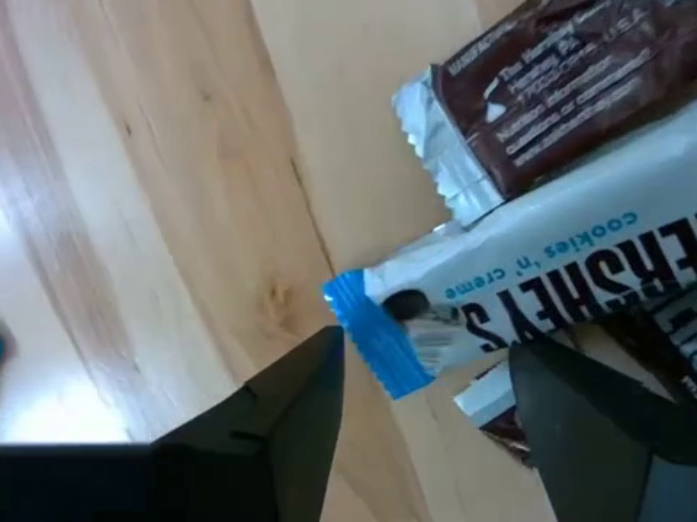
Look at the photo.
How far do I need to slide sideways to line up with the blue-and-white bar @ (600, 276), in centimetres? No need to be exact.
3 centimetres right

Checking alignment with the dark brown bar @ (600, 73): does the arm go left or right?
Right

